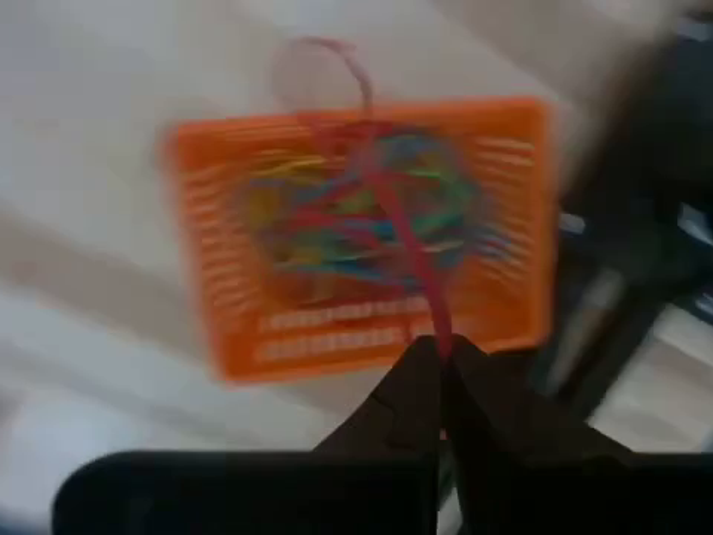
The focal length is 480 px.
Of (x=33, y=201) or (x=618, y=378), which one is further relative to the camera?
(x=618, y=378)

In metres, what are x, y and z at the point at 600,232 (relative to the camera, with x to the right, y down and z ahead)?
(0.129, -0.018, 0.245)

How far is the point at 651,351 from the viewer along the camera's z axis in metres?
0.297

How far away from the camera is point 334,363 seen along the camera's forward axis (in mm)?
223

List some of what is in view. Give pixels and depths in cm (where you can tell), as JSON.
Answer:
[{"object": "red rubber band", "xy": [391, 208]}, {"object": "orange bin", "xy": [220, 321], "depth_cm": 21.8}]

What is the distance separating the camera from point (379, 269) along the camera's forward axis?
0.816 feet

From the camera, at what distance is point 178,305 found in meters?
0.268

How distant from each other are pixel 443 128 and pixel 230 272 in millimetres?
120

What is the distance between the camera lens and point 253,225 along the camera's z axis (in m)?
0.241

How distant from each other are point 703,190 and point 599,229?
5.3cm

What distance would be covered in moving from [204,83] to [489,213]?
0.498 ft

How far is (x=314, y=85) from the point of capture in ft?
0.777

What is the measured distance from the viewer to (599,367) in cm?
27.7

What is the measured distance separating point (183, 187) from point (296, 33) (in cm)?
9.4

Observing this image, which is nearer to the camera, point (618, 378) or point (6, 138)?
point (6, 138)

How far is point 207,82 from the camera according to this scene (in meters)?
0.234

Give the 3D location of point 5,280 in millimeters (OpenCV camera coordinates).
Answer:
(-177, 6, 258)

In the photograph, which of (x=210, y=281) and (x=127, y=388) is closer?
(x=210, y=281)
